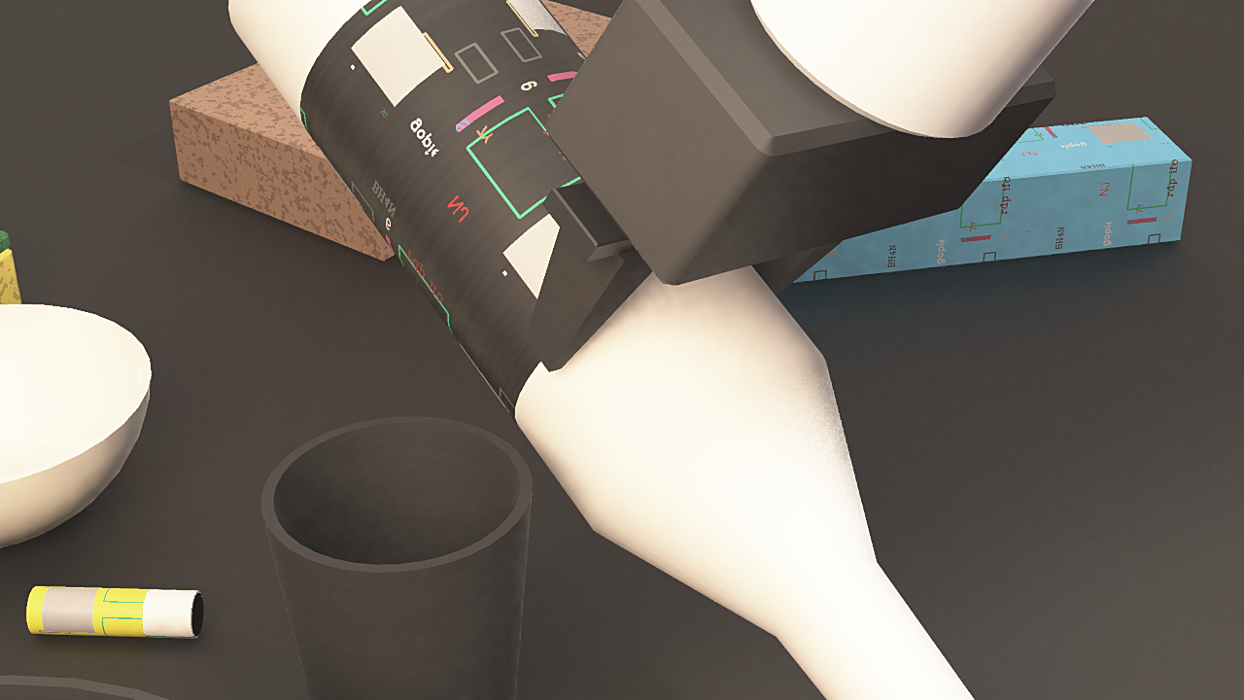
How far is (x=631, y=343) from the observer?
0.491m

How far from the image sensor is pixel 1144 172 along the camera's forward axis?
780 mm

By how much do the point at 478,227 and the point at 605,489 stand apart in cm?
7.6

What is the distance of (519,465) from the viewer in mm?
491

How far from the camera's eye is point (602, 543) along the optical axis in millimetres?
630

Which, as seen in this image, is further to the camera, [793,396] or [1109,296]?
[1109,296]

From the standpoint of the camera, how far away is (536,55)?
1.734 ft

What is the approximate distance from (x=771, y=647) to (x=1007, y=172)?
0.268m

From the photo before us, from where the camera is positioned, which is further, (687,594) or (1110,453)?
(1110,453)

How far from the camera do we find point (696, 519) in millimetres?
489

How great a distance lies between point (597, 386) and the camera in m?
0.493

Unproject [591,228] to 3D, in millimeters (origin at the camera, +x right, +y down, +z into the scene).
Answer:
(-7, -27, 442)

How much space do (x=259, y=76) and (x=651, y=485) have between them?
17.09 inches

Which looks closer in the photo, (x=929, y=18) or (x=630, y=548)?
(x=929, y=18)

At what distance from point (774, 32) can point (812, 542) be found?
0.130 m

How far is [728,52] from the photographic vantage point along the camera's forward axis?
1.394 ft

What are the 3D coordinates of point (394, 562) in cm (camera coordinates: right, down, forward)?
(-6.1, 5.7, 52.5)
